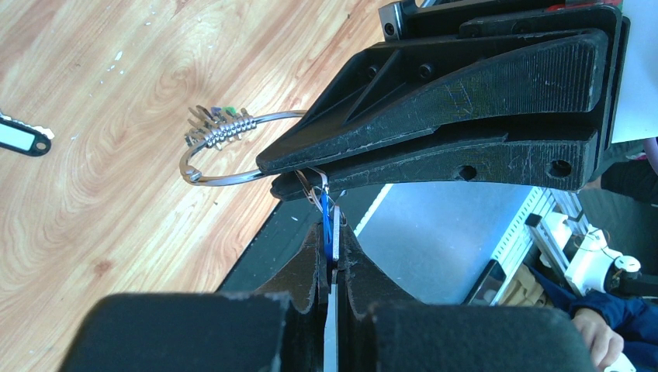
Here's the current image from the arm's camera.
Input: Along the viewing direction, how far away is the surface at (412, 140)? Use centimeters.
Output: ~13.5 cm
Input: Range to the surface at (525, 39)? Use centimeters.
Output: ~10.8 cm
Input: From the camera's viewpoint, is the surface at (614, 304) closer in than the surface at (636, 39)? Write 1 for yes and 0 for no.
Output: 0
Input: What distance separates the surface at (298, 149) from the surface at (636, 39)? Use centimeters.
Output: ~11.7 cm
Input: Which one is farther, camera-wise: the surface at (588, 239) or the surface at (298, 149)?
Output: the surface at (588, 239)
Input: If you measured straight from the surface at (588, 239) to the surface at (397, 291) with a ruler, what would you get? Use centimeters.
Output: ~102.2 cm
Input: Compute the depth of the surface at (397, 291) in camera coordinates. Use centimeters.
Output: ~7.7 cm
Input: Please compute the straight-line distance between the surface at (614, 304) and the surface at (525, 39). Use centimeters.
Output: ~99.4 cm
